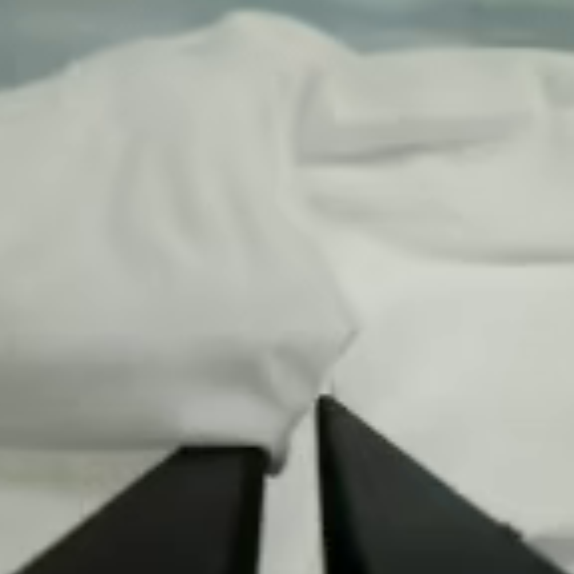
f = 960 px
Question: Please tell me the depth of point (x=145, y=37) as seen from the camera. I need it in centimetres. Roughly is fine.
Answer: 23 cm

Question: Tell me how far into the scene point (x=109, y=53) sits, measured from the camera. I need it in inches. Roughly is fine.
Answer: 9 in

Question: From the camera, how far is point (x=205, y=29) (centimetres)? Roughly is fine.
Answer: 23 cm

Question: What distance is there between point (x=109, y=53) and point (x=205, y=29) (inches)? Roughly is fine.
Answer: 1 in

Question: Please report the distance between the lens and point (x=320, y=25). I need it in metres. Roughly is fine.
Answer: 0.24 m

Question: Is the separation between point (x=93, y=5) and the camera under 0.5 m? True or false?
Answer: True

